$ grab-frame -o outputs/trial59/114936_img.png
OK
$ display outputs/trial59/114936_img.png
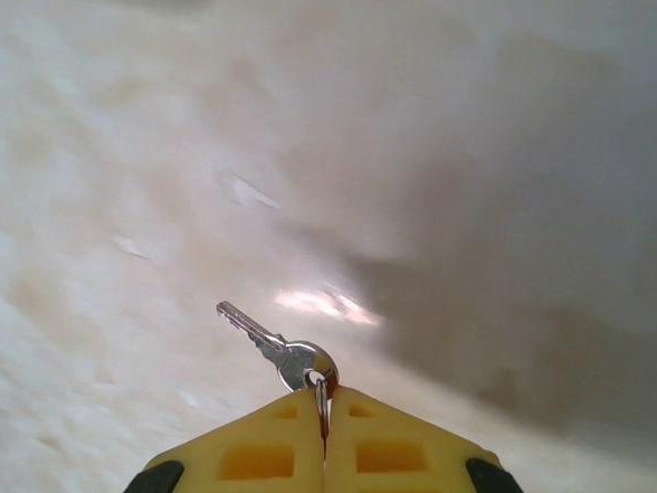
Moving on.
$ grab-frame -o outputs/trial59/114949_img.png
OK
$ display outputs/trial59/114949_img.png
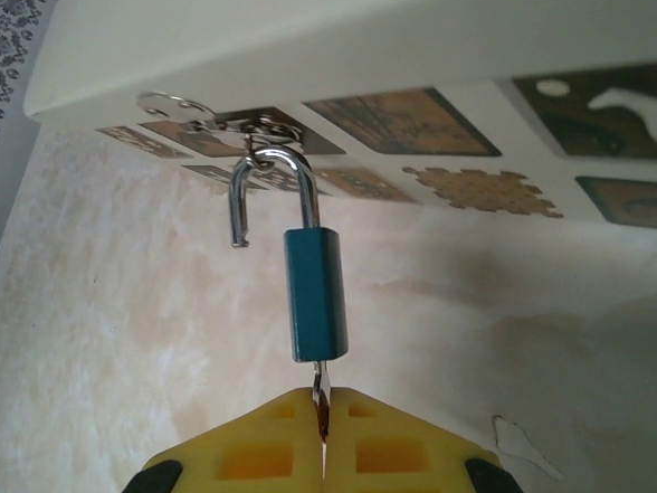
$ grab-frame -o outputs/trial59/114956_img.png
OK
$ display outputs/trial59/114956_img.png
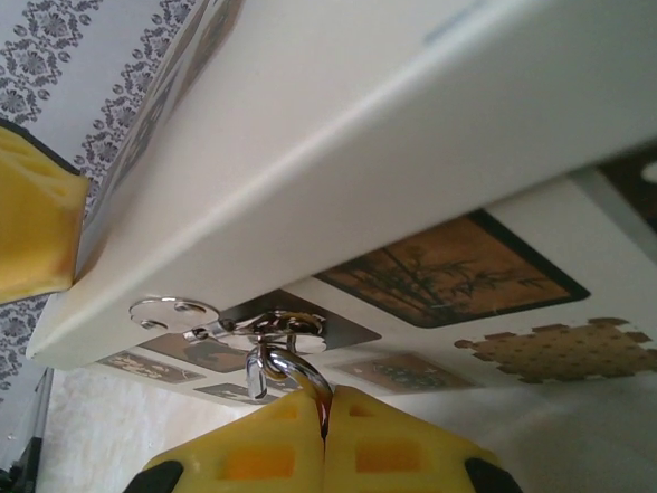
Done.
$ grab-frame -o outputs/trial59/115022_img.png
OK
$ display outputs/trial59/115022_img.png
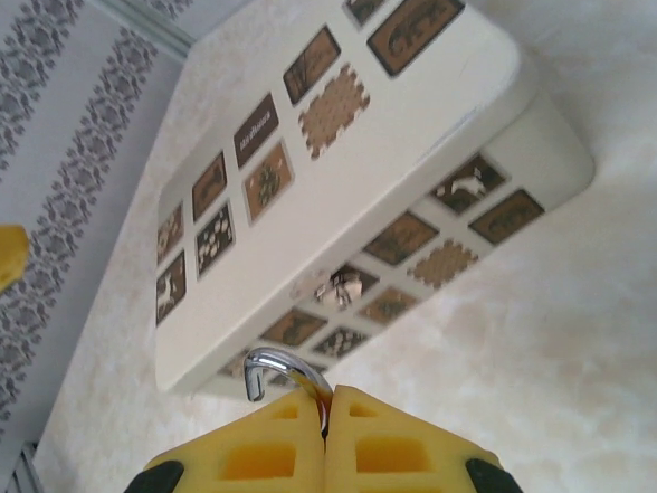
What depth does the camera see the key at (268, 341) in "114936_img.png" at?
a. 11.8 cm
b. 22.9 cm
a
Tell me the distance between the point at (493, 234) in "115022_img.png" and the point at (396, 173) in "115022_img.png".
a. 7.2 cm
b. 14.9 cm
a
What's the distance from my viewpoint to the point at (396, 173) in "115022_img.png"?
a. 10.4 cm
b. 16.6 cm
b
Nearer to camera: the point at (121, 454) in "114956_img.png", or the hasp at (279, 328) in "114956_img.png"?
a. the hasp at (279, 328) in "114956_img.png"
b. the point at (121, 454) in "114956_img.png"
a
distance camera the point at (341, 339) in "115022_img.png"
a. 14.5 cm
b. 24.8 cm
b
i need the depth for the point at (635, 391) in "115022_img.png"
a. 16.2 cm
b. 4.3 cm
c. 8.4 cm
a
